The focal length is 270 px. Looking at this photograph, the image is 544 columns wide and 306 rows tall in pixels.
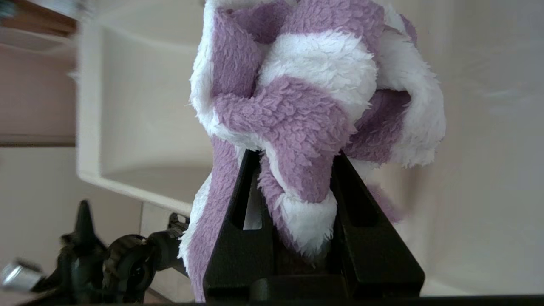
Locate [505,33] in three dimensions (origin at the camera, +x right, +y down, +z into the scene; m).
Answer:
(0.207, -0.107, 0.241)

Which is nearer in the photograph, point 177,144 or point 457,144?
point 457,144

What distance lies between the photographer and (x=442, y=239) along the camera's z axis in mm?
273

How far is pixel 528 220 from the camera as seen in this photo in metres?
0.23

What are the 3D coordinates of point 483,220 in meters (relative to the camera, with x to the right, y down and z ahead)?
(0.196, 0.062, 0.253)

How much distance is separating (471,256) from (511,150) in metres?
0.11

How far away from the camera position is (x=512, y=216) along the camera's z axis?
24.0cm

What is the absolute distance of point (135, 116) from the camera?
58.9cm

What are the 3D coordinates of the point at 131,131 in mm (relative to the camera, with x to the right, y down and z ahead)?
(-306, -49, 586)

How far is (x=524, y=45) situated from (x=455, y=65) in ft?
0.16

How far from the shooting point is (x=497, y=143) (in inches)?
9.68

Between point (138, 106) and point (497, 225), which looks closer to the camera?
point (497, 225)

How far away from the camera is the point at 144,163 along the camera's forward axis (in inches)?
23.26

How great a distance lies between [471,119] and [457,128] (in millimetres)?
14

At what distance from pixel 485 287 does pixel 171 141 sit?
1.830ft

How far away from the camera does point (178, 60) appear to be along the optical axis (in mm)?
588

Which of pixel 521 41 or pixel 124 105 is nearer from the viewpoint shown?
pixel 521 41

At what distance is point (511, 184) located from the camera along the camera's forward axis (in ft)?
0.79

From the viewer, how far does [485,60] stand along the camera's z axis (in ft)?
0.82

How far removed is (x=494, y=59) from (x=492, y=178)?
0.11 m

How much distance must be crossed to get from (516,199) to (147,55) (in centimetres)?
65.1
